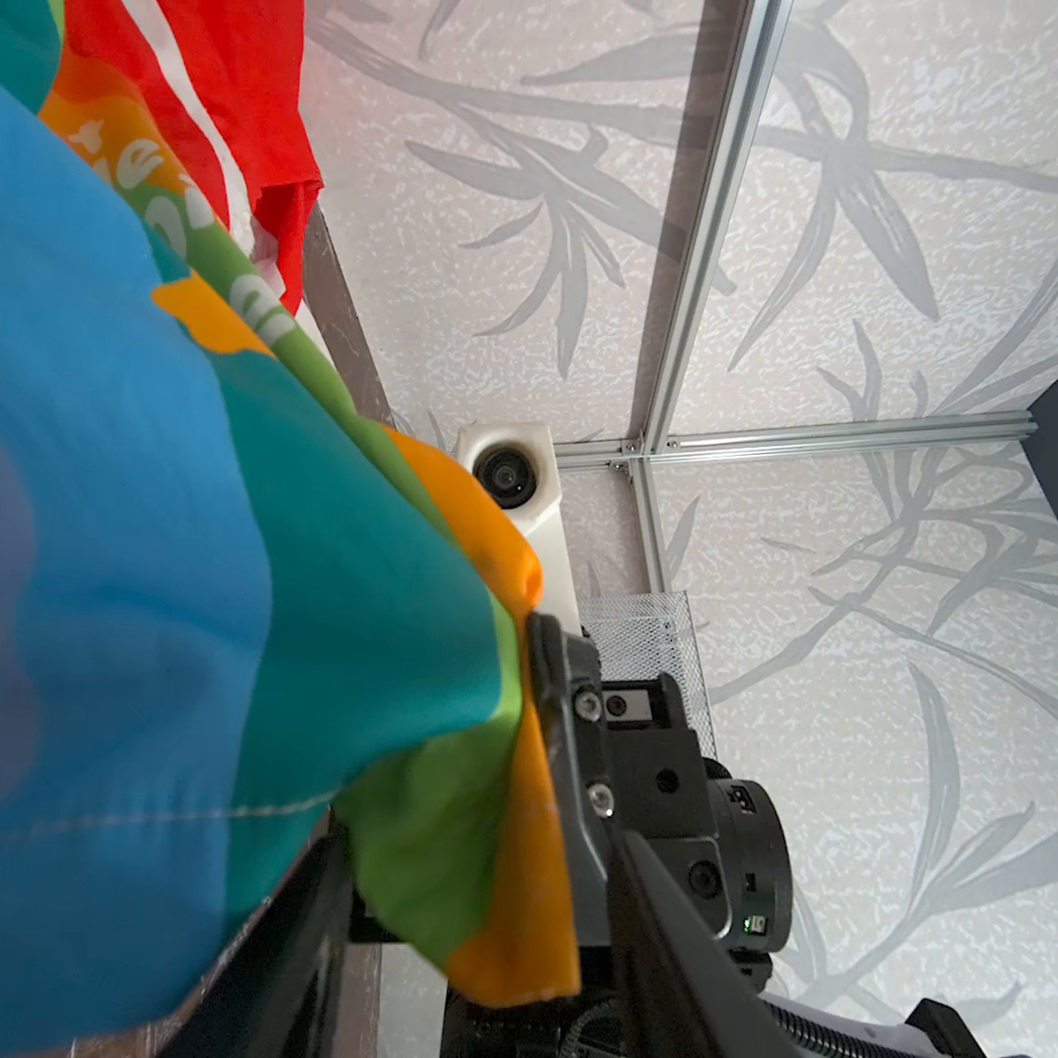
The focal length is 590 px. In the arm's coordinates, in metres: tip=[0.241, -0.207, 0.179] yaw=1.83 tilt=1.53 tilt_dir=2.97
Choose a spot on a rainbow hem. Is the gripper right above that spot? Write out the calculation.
Rainbow hem: pixel (459, 871)
Spot straight below the gripper: (434, 871)
Gap right in the image ≈ -0.004 m
Gap up in the image ≈ -0.001 m
Image right, in the arm's axes = (cos(yaw), sin(yaw)) = (cos(1.83), sin(1.83)) = (-0.256, 0.967)
Image up, in the arm's axes = (-sin(yaw), cos(yaw)) = (-0.967, -0.256)
Move = gap right × image right + gap up × image up = -0.004 × (-0.256, 0.967) + (-0.001) × (-0.967, -0.256) = (0.002, -0.004) m
Goal = tip + move = (0.241, -0.207) + (0.002, -0.004) = (0.243, -0.211) m
Length of the move = √(0.002² + (-0.004)²) = 0.004 m
Lined up (within 0.02 m)? 0.004 < 0.02, so yes
